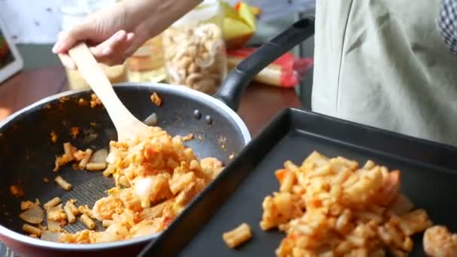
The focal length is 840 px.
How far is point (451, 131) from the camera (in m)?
0.96
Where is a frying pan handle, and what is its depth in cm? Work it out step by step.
Location: (261, 61)
Edges: (218, 98), (313, 18)
Apparent span = √((313 - 218)² + (98 - 18)²) = 124 px
Physical span ≈ 15.8 cm
Distance = focal length · physical span / apparent span = 840 · 15.8 / 124 = 107.0 cm
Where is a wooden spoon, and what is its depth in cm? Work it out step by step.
Location: (107, 94)
Edges: (74, 46), (136, 137)
Apparent span = √((136 - 74)² + (137 - 46)²) = 110 px
Physical span ≈ 13.6 cm
Distance = focal length · physical span / apparent span = 840 · 13.6 / 110 = 103.9 cm
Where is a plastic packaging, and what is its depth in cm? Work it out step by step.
Location: (276, 69)
Edges: (227, 58), (304, 74)
Apparent span = √((304 - 227)² + (74 - 58)²) = 79 px
Physical span ≈ 12.2 cm
Distance = focal length · physical span / apparent span = 840 · 12.2 / 79 = 129.7 cm
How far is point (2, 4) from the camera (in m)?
1.51
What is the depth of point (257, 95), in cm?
129.1
